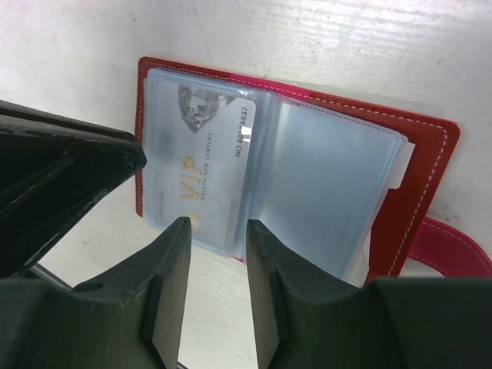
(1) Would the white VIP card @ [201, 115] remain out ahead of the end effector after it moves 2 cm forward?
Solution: yes
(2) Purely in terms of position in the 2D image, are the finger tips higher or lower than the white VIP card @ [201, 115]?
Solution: lower
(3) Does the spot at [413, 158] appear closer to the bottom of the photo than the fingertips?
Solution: no
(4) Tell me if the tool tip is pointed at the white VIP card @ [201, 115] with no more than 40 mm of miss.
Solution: yes
